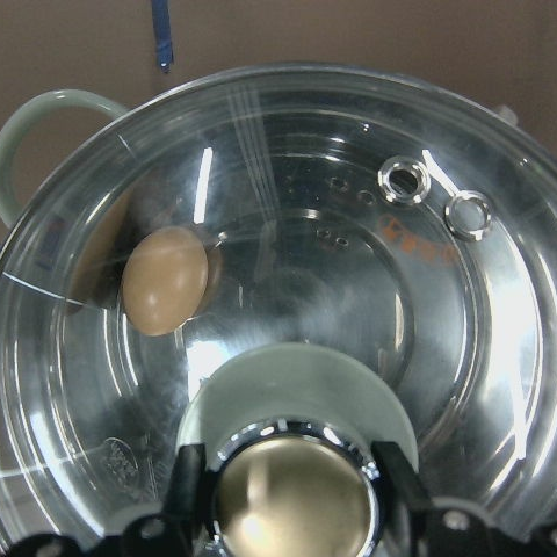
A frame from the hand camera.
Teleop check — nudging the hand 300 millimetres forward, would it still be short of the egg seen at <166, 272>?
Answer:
no
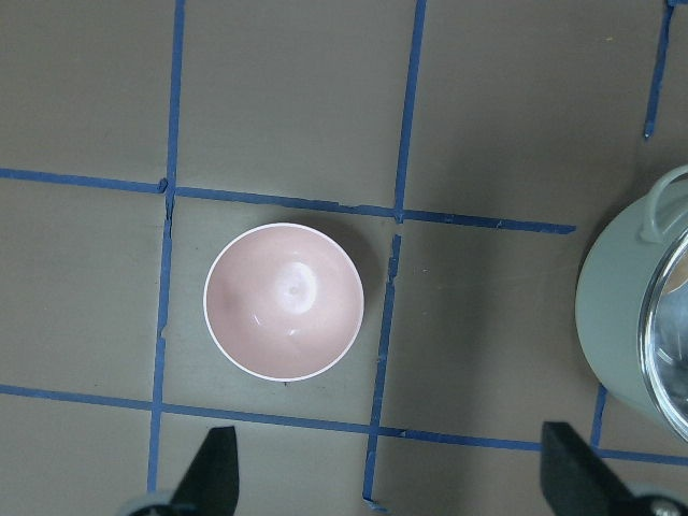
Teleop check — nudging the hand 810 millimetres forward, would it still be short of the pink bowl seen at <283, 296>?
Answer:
no
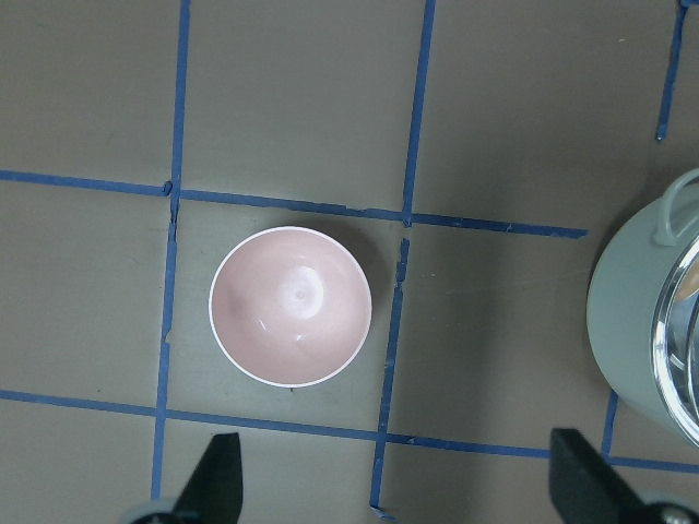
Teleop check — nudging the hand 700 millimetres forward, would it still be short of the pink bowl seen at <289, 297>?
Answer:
no
